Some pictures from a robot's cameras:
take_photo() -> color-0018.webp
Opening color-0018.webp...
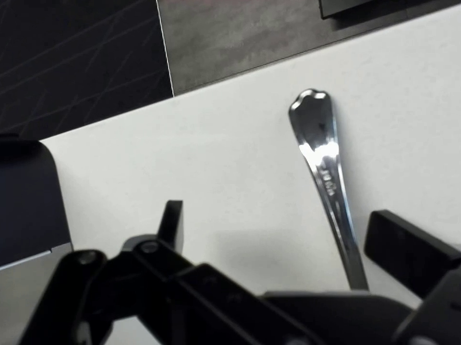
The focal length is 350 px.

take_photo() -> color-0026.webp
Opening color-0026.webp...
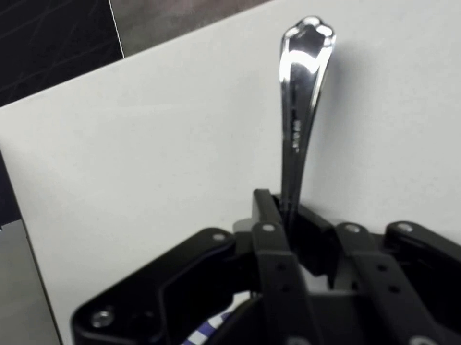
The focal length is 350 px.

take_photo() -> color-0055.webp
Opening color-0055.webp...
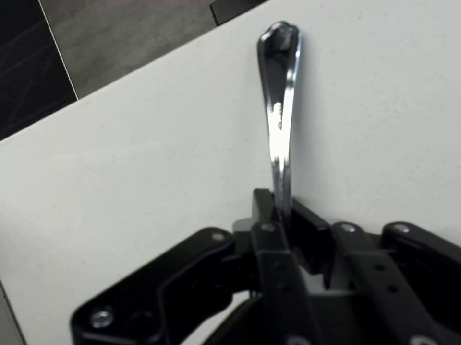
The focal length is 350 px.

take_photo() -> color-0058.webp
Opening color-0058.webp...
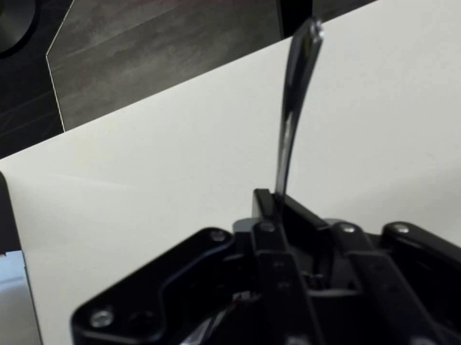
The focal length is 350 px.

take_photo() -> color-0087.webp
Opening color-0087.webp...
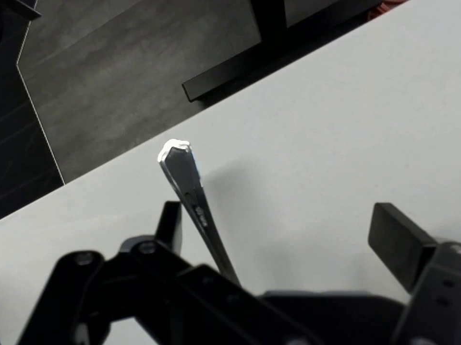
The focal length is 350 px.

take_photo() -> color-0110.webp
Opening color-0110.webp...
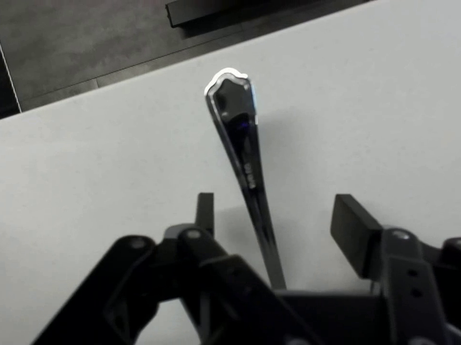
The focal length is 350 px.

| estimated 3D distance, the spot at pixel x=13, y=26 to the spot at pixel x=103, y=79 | 34.2 centimetres. |
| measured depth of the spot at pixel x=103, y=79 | 109.4 centimetres. |
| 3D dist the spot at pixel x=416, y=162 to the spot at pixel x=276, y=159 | 6.8 centimetres. |
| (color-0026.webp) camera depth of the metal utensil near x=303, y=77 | 14.1 centimetres. |
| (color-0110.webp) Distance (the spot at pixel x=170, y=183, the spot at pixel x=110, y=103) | 5.5 centimetres. |
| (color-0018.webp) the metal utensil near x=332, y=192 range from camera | 16.2 centimetres. |
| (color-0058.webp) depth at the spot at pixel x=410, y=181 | 22.3 centimetres. |
